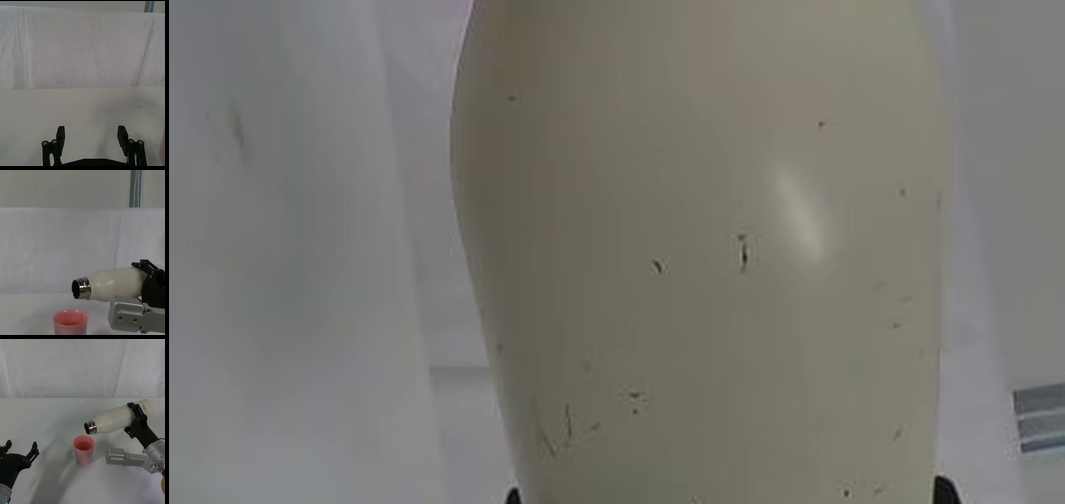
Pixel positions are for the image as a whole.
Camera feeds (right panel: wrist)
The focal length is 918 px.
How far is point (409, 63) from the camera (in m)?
0.506
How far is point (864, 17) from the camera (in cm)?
11.1
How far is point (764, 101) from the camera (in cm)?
10.6
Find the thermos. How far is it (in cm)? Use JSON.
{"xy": [703, 226], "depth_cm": 11.0}
